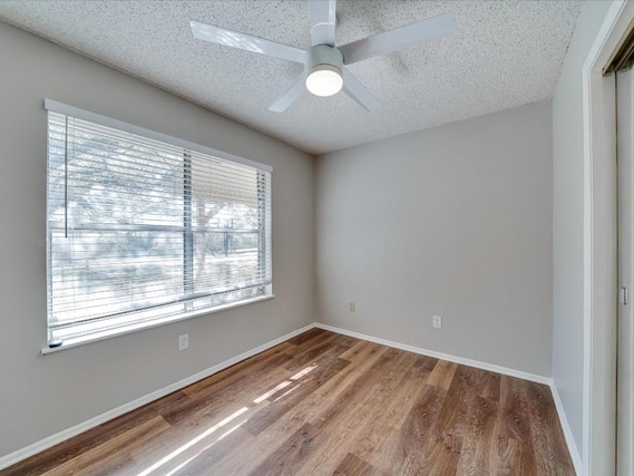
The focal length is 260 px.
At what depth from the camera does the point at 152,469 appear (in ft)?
4.58

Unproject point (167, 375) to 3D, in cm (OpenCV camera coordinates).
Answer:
(-120, 110, 207)

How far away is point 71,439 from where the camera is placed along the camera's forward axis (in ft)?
5.20

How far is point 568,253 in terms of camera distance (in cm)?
162

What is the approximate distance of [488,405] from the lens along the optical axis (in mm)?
1910

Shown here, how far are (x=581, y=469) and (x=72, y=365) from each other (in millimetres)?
2918

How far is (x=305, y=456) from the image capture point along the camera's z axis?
4.87 ft

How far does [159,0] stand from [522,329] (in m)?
3.42

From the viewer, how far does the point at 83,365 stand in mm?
1651

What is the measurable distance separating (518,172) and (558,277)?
0.94 meters

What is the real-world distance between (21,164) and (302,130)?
2165 mm

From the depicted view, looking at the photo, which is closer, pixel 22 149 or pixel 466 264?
pixel 22 149

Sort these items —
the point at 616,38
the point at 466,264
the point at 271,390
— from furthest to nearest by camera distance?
the point at 466,264 → the point at 271,390 → the point at 616,38

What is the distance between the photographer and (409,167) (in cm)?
284

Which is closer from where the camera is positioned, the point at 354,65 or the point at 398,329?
the point at 354,65

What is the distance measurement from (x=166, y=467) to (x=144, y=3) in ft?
8.03

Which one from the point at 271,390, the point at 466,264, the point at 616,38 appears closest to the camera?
the point at 616,38

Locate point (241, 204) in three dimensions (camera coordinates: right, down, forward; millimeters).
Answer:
(-789, -349, 2684)

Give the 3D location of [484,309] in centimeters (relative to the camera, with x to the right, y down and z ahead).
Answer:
(159, 68, 243)

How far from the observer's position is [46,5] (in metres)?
1.32

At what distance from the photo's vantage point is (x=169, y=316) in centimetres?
214

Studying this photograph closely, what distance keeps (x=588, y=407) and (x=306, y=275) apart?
8.91 ft

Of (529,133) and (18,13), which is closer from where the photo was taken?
(18,13)
